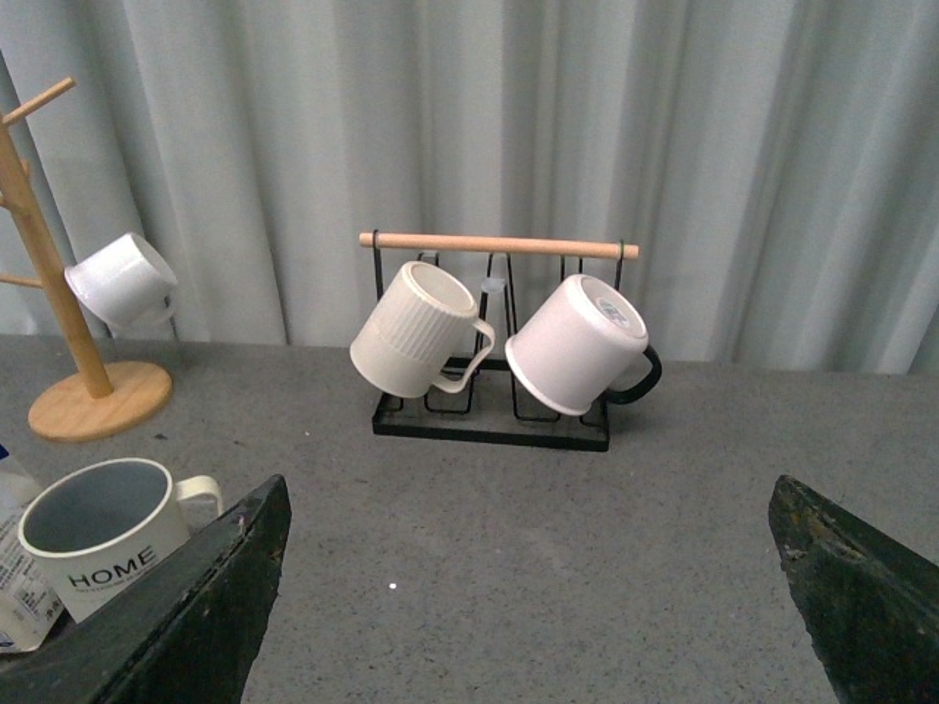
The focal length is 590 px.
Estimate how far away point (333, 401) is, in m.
0.61
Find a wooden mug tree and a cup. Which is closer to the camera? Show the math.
Wooden mug tree: pixel (103, 399), depth ≈ 59.7 cm
Cup: pixel (415, 329), depth ≈ 47.8 cm
Comparison: 47.8 < 59.7
Closer to the camera: cup
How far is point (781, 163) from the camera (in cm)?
59.9
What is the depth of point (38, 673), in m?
0.06
